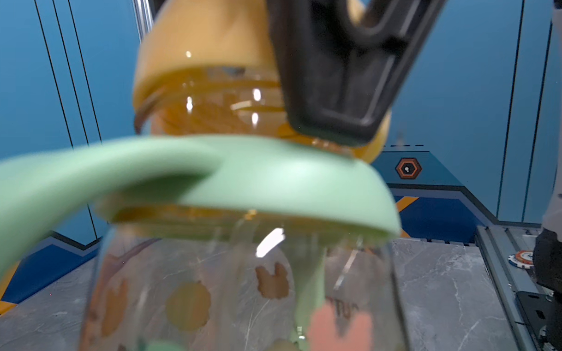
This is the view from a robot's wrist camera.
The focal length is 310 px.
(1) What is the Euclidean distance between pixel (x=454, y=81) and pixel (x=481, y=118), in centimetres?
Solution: 7.8 cm
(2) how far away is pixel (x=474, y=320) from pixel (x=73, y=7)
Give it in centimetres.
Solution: 85.9 cm
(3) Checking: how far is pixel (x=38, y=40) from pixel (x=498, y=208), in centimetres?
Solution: 91.6 cm
